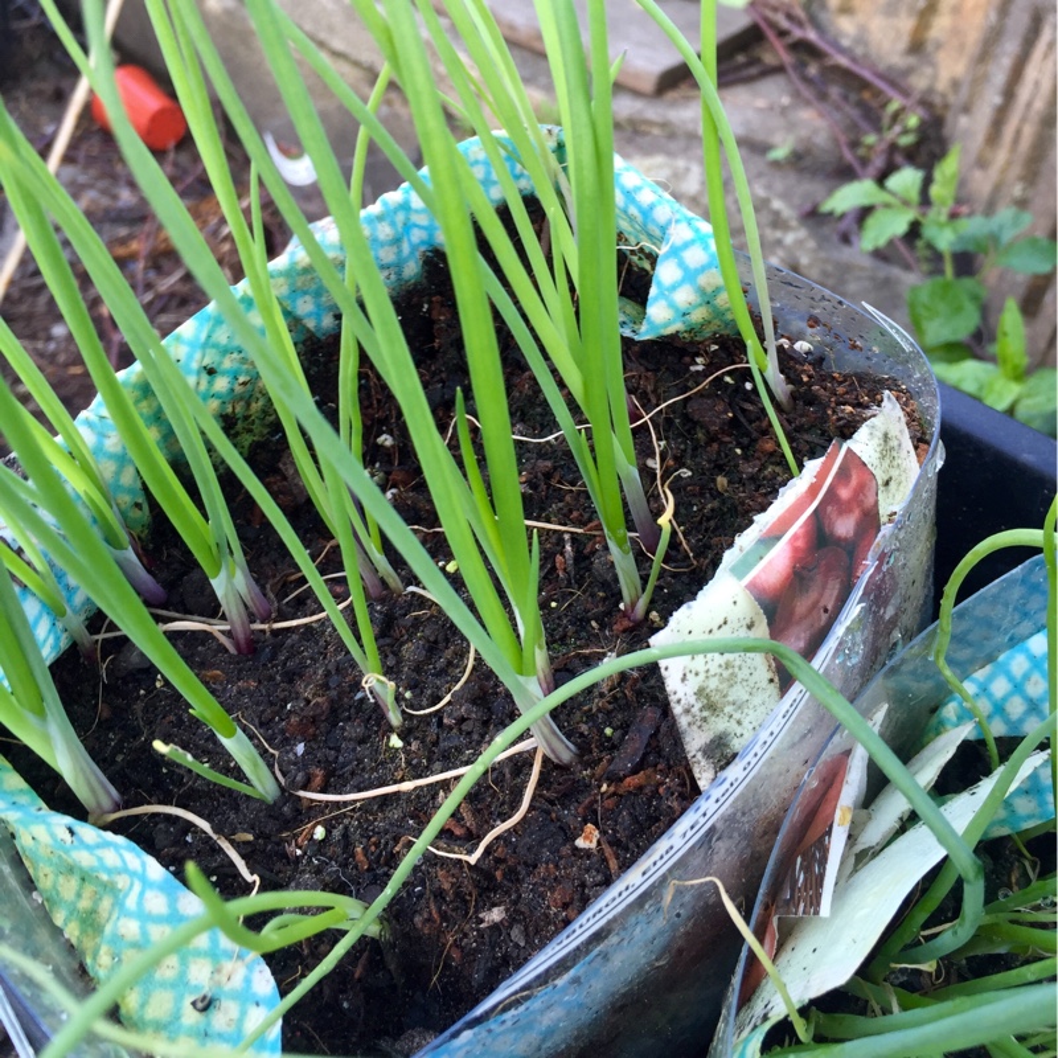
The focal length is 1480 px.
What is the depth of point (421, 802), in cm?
40.7
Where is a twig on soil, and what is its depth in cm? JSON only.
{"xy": [409, 783], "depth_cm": 40.6}
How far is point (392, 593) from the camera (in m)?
0.452
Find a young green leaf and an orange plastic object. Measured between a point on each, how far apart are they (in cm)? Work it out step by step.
Young green leaf: pixel (1011, 344), depth ≈ 59.8 cm
Orange plastic object: pixel (146, 109), depth ≈ 89.6 cm
Difference in the image plane ≈ 46.3 cm
Depth difference = 89.6 - 59.8 = 29.8 cm
Distance = √(difference in the image plane² + depth difference²) = √(46.3² + 29.8²) = 55.1 cm
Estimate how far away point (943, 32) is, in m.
0.848
